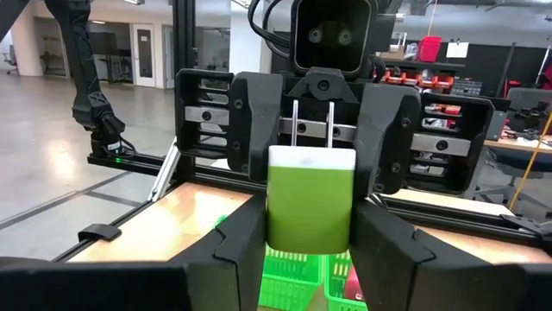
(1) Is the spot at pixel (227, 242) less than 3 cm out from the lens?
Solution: no
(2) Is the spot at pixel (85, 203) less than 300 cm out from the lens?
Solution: yes
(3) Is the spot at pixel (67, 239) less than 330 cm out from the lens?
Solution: yes
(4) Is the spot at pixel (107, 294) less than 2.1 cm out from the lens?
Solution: no
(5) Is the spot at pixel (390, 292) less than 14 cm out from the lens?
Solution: yes
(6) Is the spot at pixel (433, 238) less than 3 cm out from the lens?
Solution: no
